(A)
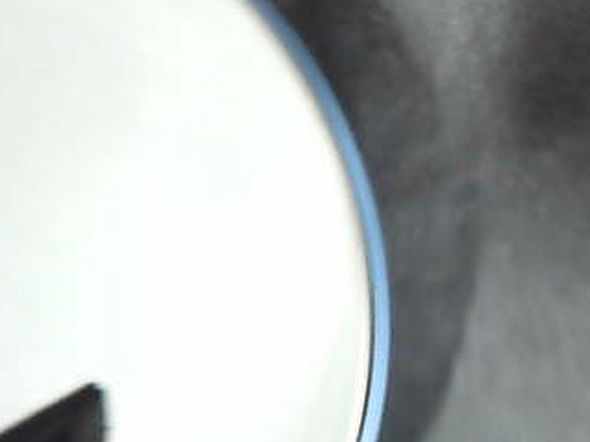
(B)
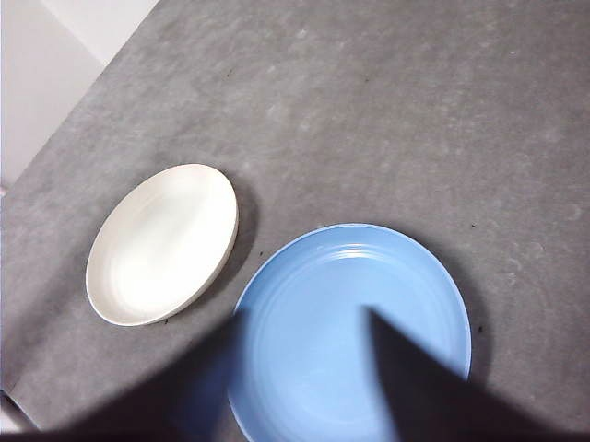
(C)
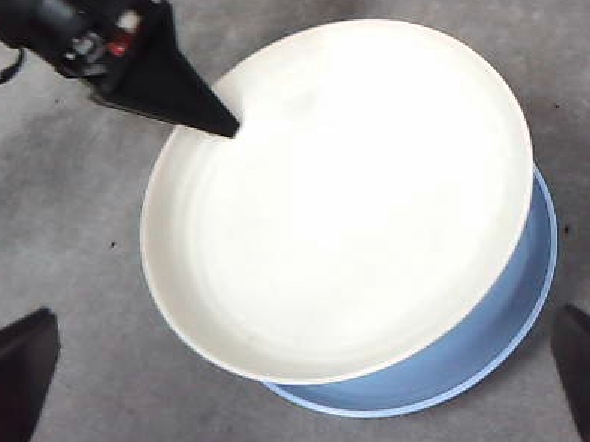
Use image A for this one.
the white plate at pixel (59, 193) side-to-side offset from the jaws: 3 inches to the left
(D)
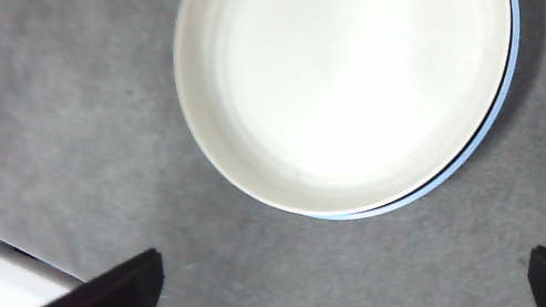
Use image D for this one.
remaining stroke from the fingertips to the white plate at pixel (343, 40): 8 inches
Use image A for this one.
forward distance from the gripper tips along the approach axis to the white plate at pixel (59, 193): 3 inches
